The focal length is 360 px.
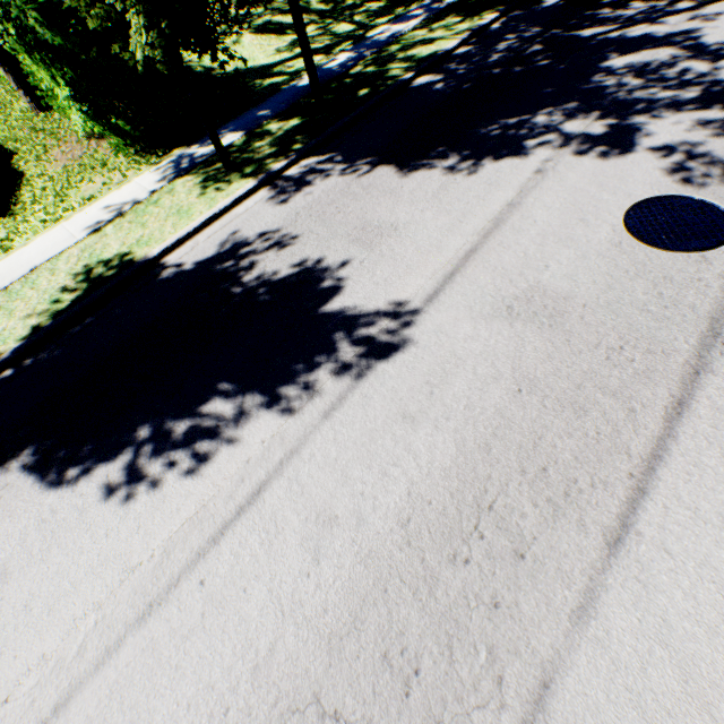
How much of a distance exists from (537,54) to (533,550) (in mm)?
9986

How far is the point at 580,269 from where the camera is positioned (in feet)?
14.4

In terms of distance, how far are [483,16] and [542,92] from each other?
15.9ft

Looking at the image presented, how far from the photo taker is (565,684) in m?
2.46

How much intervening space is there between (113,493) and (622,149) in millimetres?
8304

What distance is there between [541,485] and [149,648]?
363 cm

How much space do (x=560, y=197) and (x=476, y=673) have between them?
5.65m

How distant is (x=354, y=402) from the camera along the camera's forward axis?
158 inches

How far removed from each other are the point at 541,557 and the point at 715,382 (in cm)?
235

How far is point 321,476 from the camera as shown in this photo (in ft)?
11.8

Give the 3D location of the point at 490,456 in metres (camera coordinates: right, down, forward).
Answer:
(1.20, 0.89, 3.39)

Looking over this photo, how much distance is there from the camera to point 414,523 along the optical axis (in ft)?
10.5

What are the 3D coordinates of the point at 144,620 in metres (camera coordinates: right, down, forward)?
(-1.93, 2.29, 3.21)

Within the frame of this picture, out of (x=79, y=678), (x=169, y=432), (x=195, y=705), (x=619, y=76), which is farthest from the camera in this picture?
(x=619, y=76)

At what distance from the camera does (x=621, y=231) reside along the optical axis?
4598 mm

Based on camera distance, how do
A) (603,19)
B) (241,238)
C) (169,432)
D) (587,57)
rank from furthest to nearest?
(603,19), (587,57), (241,238), (169,432)

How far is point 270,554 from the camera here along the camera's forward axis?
3299 millimetres

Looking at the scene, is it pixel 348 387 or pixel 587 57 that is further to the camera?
pixel 587 57

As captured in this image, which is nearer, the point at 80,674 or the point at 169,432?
the point at 80,674

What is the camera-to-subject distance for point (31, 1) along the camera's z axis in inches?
268

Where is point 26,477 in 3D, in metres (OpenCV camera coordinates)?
(-4.02, 1.39, 4.34)

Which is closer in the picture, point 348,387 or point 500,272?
point 348,387

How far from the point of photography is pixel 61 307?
19.8 feet
